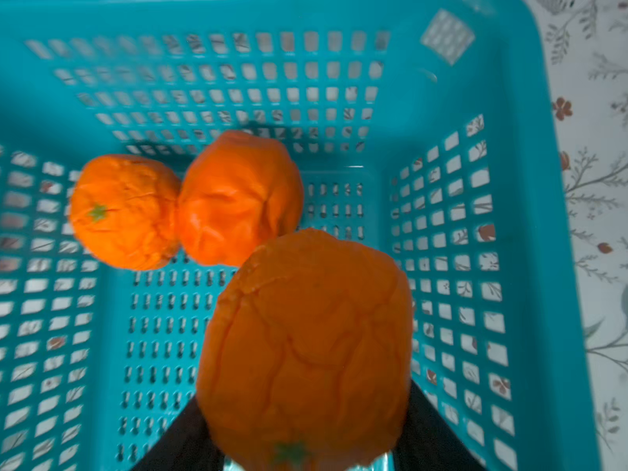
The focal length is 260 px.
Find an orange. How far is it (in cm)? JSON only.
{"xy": [270, 365], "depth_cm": 6.7}
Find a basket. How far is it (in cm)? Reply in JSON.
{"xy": [398, 94], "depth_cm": 14.2}
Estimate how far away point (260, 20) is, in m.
0.114
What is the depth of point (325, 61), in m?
0.129
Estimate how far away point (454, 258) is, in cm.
12.2
